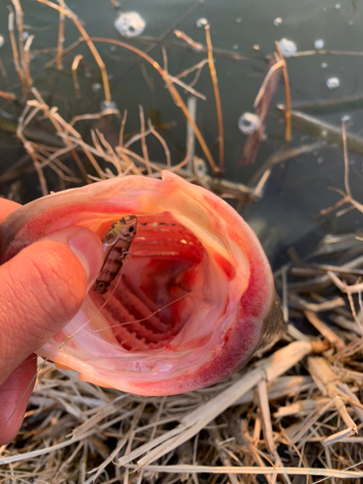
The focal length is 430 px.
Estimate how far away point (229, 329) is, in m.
0.14
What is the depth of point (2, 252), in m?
0.15
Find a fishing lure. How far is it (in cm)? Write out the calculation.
Location: (115, 250)
Edges: (100, 293), (129, 215)
Size in the image = √((129 − 100)² + (293 − 215)²) = 83 px
Real size ≈ 3.2 cm
Depth = focal length × real size / size in the image = 430 × 3.2 / 83 = 16.6 cm
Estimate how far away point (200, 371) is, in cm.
14.4
